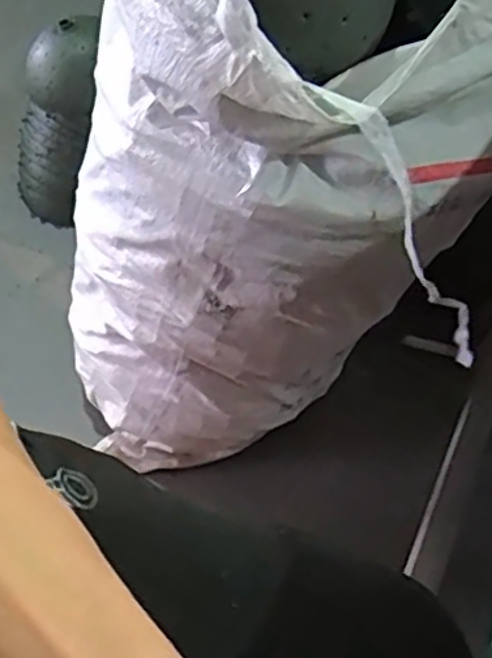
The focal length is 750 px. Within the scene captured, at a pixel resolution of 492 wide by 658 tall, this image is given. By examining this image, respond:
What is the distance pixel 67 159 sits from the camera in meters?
1.347

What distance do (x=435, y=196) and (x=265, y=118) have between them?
0.198 m

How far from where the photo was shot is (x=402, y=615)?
49.7cm

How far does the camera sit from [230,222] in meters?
0.732

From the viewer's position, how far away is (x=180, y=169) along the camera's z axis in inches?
28.47

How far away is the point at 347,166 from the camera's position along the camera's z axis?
68.8cm

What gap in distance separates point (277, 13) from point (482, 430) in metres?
0.786

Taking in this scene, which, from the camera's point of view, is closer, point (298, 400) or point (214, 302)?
point (214, 302)

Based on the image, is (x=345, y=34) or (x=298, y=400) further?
(x=298, y=400)

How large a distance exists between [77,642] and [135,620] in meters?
0.022

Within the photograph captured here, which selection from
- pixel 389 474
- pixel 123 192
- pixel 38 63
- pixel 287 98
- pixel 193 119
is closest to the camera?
pixel 287 98

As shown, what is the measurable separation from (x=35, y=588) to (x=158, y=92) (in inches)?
18.94

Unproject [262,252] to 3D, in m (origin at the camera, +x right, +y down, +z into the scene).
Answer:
(0.016, -0.080, 0.759)

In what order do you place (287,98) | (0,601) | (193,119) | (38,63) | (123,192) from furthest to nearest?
(38,63) > (123,192) > (193,119) > (287,98) > (0,601)

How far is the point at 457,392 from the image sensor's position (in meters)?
1.240

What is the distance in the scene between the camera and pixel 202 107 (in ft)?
1.988

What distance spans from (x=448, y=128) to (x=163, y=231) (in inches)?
11.86

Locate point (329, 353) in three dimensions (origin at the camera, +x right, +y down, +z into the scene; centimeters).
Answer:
(10.8, 2.8, 101.7)

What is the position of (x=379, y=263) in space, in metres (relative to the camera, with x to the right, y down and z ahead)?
(0.133, -0.070, 0.774)

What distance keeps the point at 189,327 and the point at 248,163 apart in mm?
271

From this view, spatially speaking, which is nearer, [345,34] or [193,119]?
[345,34]

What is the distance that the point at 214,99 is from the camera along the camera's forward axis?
58.9cm

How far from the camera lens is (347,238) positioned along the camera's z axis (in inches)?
28.29
